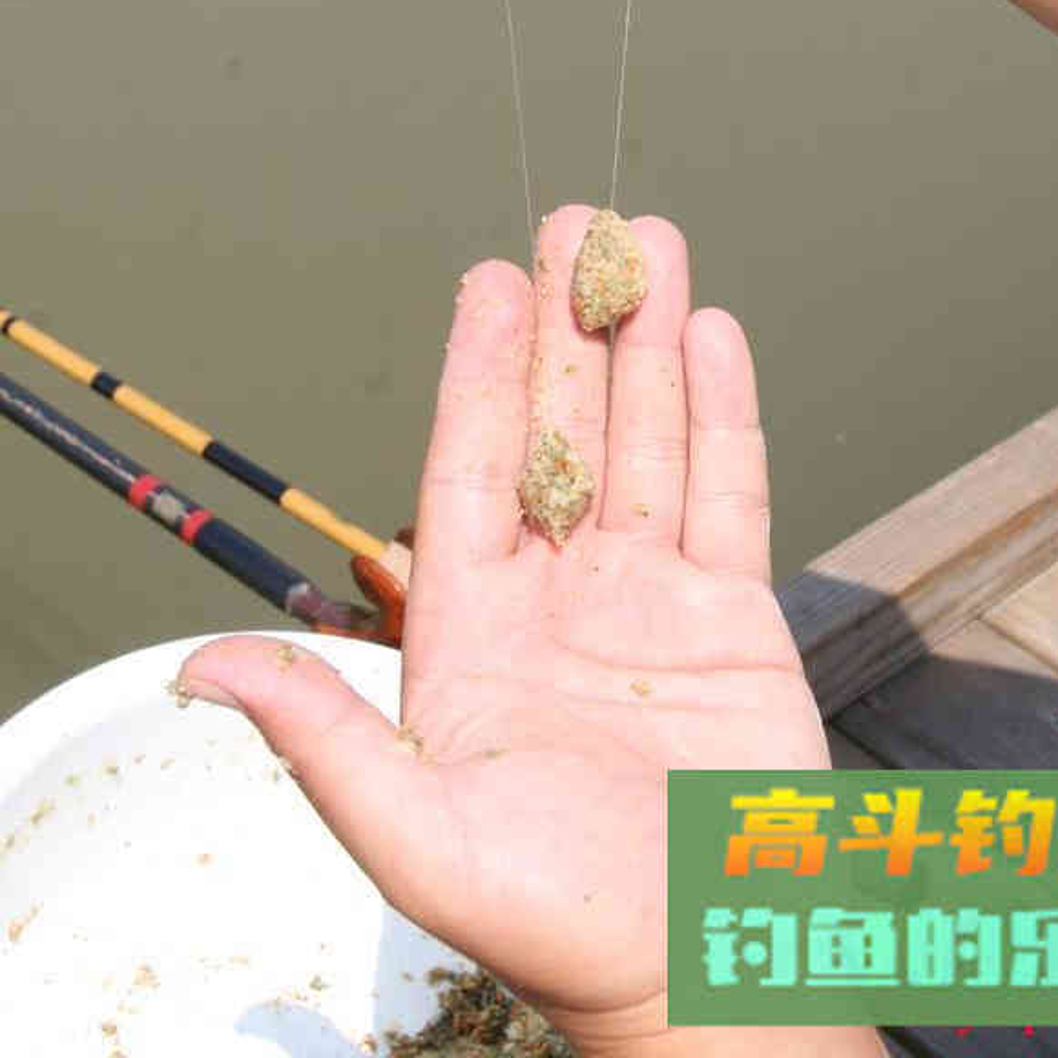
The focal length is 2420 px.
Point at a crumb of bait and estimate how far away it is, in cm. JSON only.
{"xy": [608, 274], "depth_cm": 52.8}
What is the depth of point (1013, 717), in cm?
58.9
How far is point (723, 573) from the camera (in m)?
0.50
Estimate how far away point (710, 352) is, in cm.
52.1
